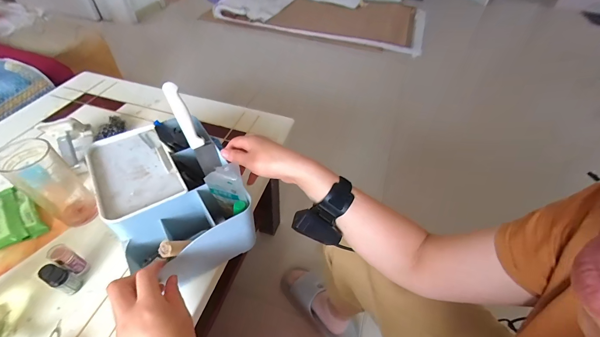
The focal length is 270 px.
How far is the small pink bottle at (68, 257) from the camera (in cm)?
39.6
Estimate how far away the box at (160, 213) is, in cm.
44.2
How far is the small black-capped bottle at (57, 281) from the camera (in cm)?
37.9
